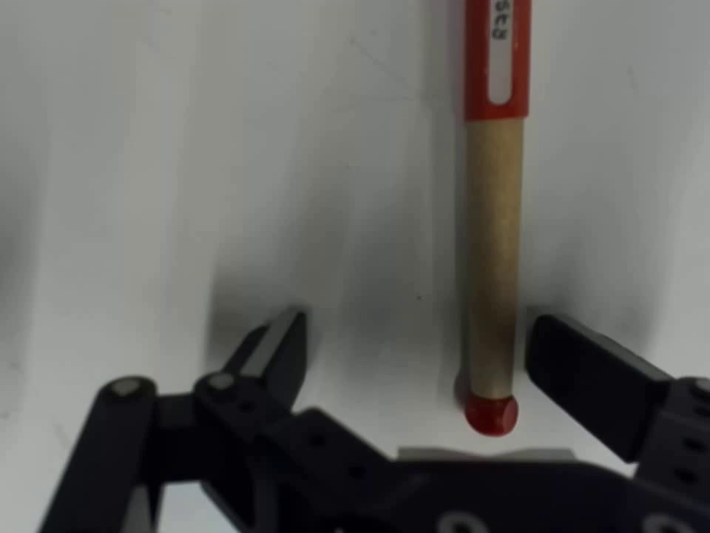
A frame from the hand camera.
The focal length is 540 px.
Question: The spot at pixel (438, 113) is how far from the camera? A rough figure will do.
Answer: I'd say 15 centimetres.

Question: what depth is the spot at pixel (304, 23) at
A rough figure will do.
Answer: About 14 centimetres.

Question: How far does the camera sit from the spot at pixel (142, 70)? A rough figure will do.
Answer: About 14 centimetres.

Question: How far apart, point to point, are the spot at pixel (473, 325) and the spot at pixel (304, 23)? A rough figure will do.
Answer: Straight line: 9 centimetres.

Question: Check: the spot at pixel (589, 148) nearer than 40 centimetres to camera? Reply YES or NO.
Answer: YES.

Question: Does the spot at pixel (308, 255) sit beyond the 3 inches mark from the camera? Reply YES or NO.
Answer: YES.

